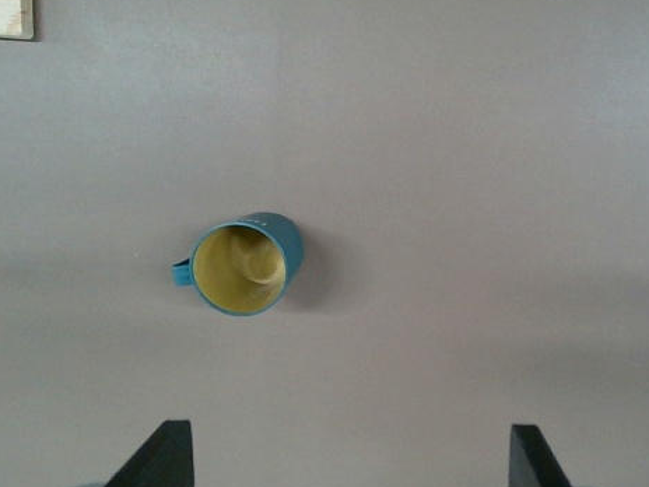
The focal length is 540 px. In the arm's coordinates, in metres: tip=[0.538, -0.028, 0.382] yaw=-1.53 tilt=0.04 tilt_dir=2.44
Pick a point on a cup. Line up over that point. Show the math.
Cup: at (244, 263)
Going straight down, the gripper lands at: (388, 242)
Error right in the picture ≈ -0.144 m
Error up in the picture ≈ -0.019 m
Picture right, in the arm's axes = (cos(yaw), sin(yaw)) = (cos(-1.53), sin(-1.53)) = (0.041, -0.999)
Picture up, in the arm's axes = (-sin(yaw), cos(yaw)) = (0.999, 0.041)
Move = error right · picture right + error up · picture up = -0.144 · (0.041, -0.999) + (-0.019) · (0.999, 0.041) = (-0.025, 0.143) m
Target = tip + move = (0.538, -0.028) + (-0.025, 0.143) = (0.513, 0.115) m
Length of the move = √((-0.025)² + 0.143²) = 0.145 m
Lined up before the move (within 0.02 m)? 0.145 ≥ 0.02, so no
